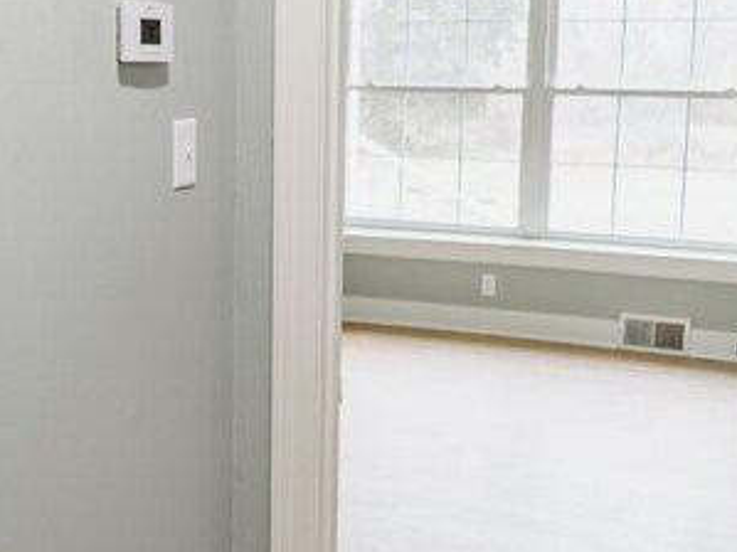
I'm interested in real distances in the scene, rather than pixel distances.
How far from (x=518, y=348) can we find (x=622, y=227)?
801mm

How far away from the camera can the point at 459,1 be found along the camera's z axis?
604cm

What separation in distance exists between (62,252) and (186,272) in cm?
37

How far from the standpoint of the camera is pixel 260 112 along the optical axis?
6.80ft

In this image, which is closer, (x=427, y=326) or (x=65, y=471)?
(x=65, y=471)

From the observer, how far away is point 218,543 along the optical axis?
2.21 metres

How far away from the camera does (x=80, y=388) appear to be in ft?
5.67

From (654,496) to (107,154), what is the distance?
113 inches

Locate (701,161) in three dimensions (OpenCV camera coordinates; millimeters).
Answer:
(1603, -563, 5838)

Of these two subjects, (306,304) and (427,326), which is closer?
(306,304)

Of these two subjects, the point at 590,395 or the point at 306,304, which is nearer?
the point at 306,304

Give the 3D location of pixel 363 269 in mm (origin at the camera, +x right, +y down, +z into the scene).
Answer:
(-33, -36, 6411)

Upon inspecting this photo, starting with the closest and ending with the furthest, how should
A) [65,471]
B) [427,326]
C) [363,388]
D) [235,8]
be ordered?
[65,471], [235,8], [363,388], [427,326]

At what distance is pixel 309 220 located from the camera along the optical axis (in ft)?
6.79

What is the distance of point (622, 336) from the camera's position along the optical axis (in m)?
5.95

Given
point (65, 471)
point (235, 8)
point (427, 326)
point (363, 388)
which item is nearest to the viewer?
point (65, 471)

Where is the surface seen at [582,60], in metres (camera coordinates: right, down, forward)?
(1.06, -1.08, 5.89)

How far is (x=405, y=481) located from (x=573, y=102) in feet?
8.58

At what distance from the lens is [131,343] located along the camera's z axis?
73.2 inches

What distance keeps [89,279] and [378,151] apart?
4.74 m

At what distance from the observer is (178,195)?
6.38 ft

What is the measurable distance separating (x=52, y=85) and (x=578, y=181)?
15.4 feet

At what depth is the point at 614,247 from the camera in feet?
19.5
